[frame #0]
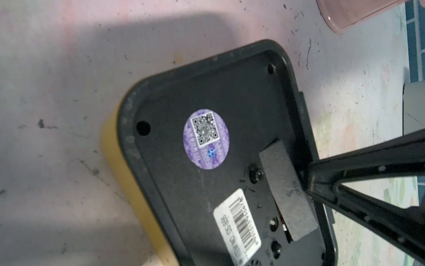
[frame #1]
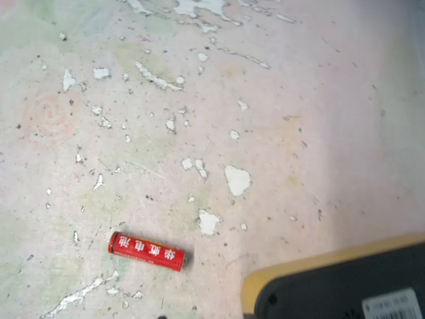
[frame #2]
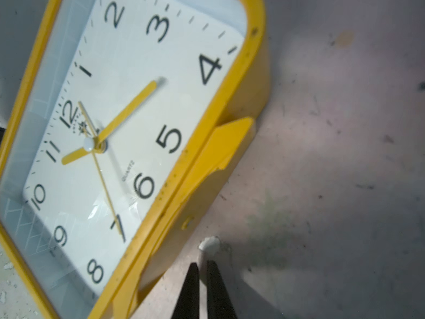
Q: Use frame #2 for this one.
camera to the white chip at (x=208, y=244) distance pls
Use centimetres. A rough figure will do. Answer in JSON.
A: {"result_cm": 10}
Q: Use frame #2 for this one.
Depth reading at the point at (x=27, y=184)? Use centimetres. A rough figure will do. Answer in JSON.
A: {"result_cm": 13}
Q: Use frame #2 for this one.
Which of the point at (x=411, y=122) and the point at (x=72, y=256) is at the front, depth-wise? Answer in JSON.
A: {"result": "point at (x=411, y=122)"}
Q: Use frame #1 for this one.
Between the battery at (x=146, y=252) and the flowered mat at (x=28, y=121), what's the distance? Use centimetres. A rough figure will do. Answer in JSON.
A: {"result_cm": 13}
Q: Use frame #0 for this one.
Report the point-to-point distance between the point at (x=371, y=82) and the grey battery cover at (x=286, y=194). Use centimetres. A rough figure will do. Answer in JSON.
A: {"result_cm": 27}
